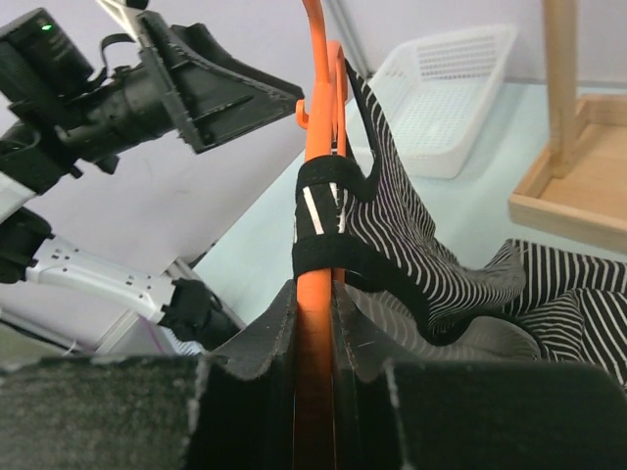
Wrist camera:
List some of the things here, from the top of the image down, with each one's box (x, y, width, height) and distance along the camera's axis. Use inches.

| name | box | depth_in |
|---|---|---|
| white plastic basket | [348, 24, 168, 154] | 33.6 |
| wooden tray | [509, 95, 118, 158] | 21.1 |

